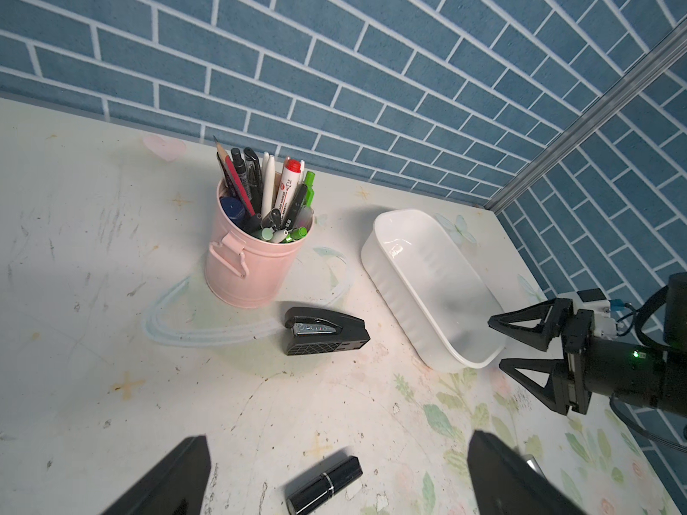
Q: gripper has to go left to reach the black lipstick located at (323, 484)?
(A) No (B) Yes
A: B
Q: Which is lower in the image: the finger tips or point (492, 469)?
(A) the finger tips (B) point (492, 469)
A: B
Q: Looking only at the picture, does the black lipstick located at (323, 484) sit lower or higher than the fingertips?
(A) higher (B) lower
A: B
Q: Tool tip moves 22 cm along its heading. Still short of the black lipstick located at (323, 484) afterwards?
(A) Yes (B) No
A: B
